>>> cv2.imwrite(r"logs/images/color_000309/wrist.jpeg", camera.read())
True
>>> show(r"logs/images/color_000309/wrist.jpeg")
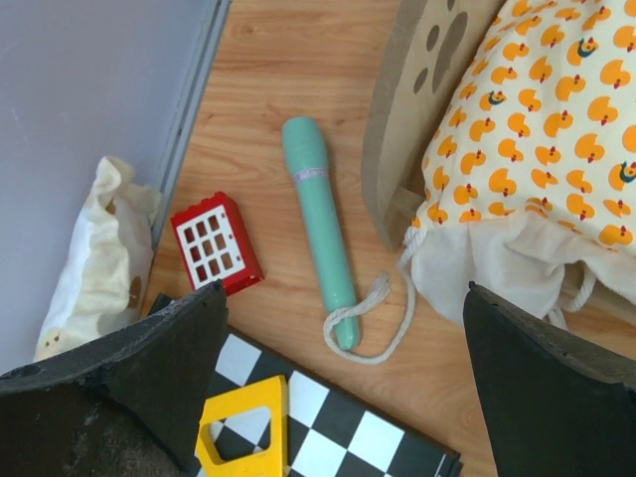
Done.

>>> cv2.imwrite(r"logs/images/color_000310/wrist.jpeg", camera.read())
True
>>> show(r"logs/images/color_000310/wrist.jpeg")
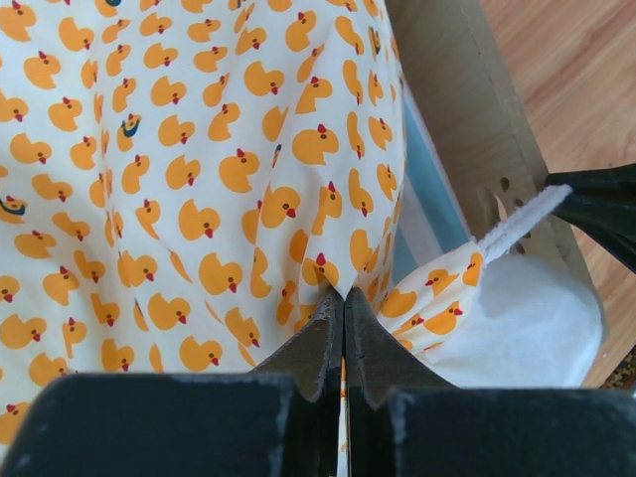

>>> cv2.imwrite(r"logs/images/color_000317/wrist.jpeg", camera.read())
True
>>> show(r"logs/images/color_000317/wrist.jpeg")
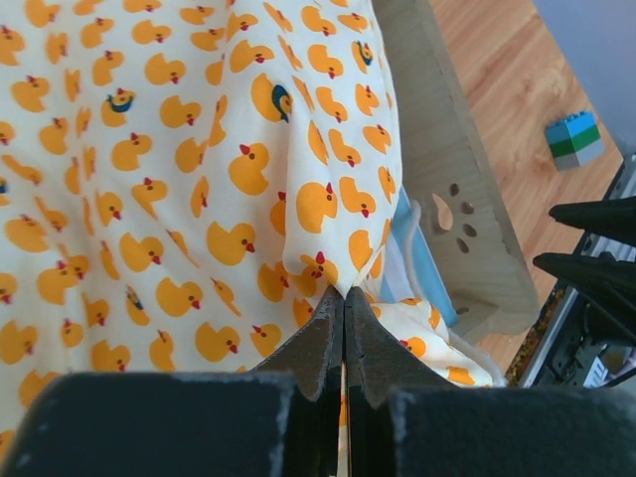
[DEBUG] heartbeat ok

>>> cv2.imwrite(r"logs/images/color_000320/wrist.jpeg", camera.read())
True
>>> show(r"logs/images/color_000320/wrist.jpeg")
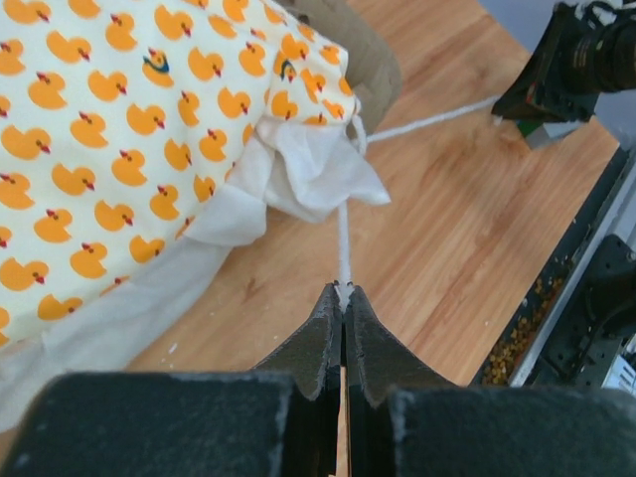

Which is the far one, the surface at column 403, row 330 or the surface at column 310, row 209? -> That's the surface at column 403, row 330.
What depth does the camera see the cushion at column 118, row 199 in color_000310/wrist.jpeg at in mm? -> About 213 mm.
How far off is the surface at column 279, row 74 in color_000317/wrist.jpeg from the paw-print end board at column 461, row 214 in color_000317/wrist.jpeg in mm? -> Around 202 mm, point to point.
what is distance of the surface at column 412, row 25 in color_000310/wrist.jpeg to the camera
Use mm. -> The camera is 281 mm from the surface at column 412, row 25 in color_000310/wrist.jpeg.
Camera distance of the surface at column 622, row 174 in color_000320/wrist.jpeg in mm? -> Maybe 566 mm.
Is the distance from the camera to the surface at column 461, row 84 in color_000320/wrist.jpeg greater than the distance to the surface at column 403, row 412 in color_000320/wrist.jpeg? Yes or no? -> Yes.
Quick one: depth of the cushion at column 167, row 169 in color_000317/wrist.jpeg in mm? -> 183 mm or so.
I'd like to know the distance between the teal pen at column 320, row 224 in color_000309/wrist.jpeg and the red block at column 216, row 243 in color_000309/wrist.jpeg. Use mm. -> About 108 mm, straight-line.
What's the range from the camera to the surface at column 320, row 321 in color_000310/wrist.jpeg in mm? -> Around 105 mm.
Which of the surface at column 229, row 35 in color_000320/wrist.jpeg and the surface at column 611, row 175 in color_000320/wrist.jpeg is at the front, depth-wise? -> Should be the surface at column 229, row 35 in color_000320/wrist.jpeg.
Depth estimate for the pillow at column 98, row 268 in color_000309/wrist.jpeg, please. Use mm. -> About 394 mm from the camera.
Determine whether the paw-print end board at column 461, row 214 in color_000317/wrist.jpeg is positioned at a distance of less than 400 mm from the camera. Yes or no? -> Yes.
